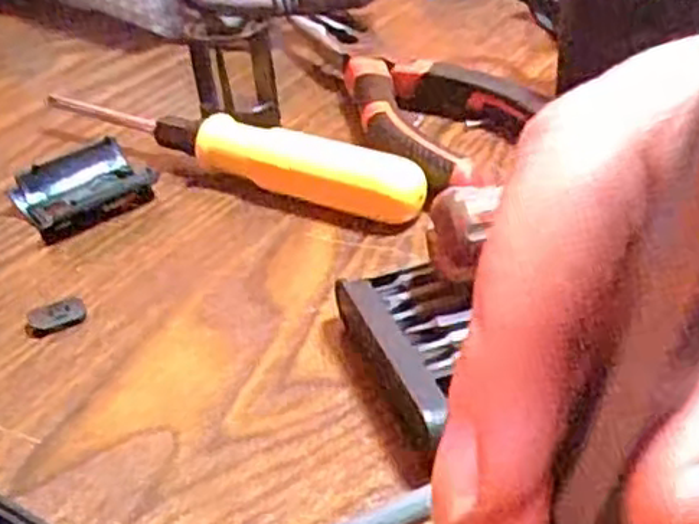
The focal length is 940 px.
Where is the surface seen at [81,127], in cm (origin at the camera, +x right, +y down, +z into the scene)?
(-10.5, -5.3, 36.6)

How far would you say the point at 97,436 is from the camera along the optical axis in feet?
0.765

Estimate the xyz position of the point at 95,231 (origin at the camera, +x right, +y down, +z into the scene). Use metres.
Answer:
(-0.083, -0.010, 0.305)

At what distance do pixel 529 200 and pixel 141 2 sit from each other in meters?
0.360

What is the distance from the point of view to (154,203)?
12.59 inches

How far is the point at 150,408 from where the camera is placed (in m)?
0.239

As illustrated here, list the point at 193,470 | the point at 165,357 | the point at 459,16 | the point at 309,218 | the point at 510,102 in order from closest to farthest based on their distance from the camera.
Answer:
the point at 193,470 < the point at 165,357 < the point at 309,218 < the point at 510,102 < the point at 459,16

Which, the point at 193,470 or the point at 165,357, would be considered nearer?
the point at 193,470

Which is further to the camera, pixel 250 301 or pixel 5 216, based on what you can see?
pixel 5 216

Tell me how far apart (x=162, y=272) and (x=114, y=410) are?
0.056 meters

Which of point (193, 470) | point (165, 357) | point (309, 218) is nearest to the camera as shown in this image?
point (193, 470)

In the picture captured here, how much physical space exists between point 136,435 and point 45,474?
23 millimetres

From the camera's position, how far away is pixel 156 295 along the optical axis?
27.4cm

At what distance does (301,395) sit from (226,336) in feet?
0.111

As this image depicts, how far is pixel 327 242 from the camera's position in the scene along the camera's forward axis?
294 millimetres

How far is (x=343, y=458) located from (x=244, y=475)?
24 mm

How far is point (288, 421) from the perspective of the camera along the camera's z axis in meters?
0.233

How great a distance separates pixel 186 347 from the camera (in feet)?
0.849

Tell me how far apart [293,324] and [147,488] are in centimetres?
6.5

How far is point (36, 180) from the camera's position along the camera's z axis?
0.320 m

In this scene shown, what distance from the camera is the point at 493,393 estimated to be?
0.325ft

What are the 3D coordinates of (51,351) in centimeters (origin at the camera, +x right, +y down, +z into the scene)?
(-8.3, 2.5, 25.9)

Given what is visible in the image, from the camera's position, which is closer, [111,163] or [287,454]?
[287,454]
